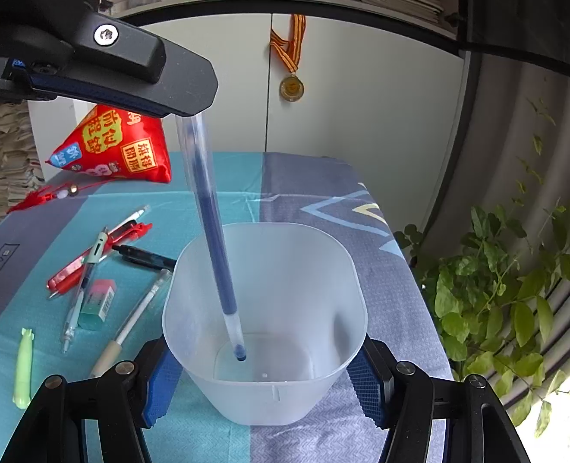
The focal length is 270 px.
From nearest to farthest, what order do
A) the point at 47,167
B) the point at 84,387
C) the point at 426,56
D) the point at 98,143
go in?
the point at 84,387 < the point at 98,143 < the point at 426,56 < the point at 47,167

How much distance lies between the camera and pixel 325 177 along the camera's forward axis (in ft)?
1.314

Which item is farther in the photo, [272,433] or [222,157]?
[222,157]

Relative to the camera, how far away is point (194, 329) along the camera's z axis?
0.375 ft

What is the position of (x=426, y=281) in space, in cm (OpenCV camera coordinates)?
(27.1, 9.1, 45.0)

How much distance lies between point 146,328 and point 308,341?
11.7cm

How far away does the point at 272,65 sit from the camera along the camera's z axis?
54.7cm

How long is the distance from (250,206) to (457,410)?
0.285m

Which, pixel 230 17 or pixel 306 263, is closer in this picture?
pixel 306 263

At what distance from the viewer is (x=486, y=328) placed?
0.357 meters

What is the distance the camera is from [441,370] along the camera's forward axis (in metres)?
0.155

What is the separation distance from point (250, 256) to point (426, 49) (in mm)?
719

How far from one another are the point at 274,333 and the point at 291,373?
1.10 inches

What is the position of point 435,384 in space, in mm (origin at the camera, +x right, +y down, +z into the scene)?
(52, 50, 68)

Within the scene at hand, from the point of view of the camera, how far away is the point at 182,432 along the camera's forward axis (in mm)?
111

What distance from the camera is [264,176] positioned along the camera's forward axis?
386mm

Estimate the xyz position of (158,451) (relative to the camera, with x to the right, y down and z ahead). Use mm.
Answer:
(-68, 122, 97)

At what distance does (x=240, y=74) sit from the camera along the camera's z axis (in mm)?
559

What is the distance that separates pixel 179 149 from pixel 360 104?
1.594ft

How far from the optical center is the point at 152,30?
468 mm

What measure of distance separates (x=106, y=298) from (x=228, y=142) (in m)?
0.569

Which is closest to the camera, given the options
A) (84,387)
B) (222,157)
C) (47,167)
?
(84,387)

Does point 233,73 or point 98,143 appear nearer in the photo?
point 98,143
